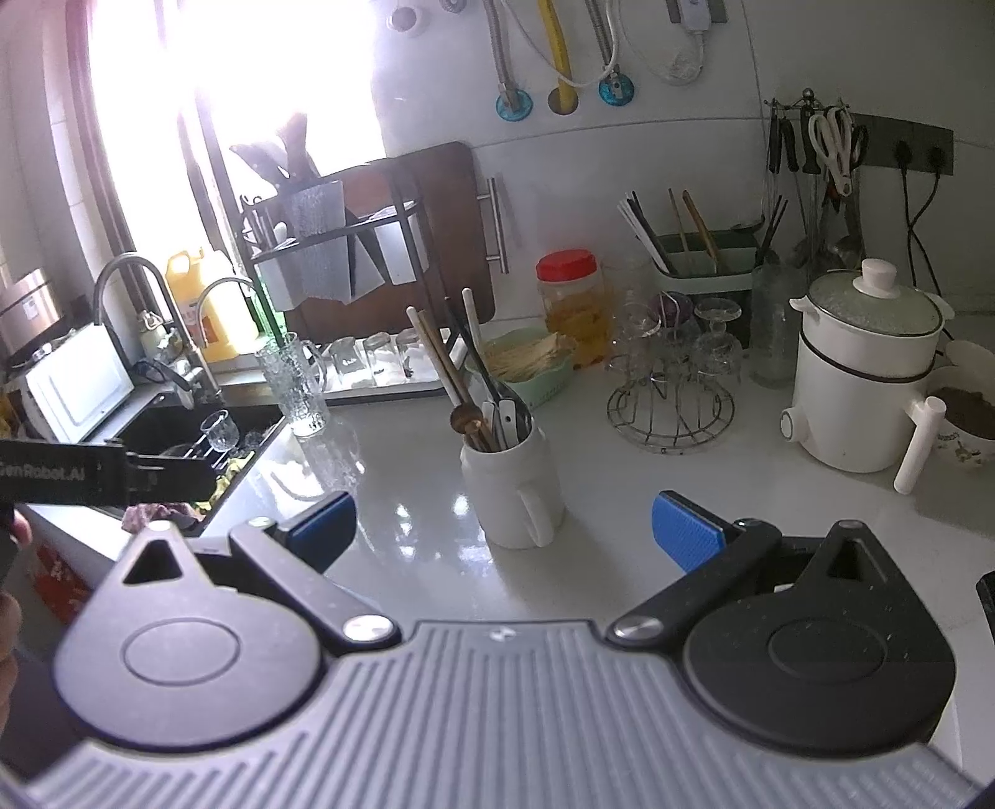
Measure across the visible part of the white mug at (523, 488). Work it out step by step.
True span ~ 8.5 cm
Edges: (472, 505), (557, 478)
Apparent span = sqrt((557 - 472)**2 + (505 - 478)**2) = 89 px
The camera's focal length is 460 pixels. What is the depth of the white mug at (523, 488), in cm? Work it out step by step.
Depth = focal length * true span / apparent span = 460 * 8.5 / 89 = 43.9 cm
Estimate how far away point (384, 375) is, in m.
0.790
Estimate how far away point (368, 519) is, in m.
0.528
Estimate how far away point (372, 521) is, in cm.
52.4
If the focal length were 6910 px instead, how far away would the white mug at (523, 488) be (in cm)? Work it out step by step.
Depth = focal length * true span / apparent span = 6910 * 8.5 / 89 = 659.9 cm
